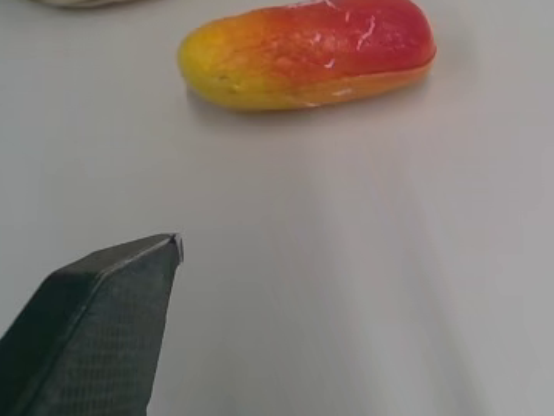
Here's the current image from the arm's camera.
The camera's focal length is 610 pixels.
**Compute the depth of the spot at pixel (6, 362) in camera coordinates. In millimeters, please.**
65 millimetres

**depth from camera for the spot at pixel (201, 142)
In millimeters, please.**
296 millimetres

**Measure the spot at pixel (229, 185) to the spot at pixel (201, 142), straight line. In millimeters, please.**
30 millimetres

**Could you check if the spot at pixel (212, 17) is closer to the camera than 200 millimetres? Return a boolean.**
false

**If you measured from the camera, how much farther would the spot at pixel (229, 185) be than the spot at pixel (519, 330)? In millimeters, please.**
65 millimetres

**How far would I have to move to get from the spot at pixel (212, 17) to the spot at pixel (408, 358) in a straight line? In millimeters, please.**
213 millimetres

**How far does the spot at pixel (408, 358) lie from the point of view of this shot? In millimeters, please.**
222 millimetres

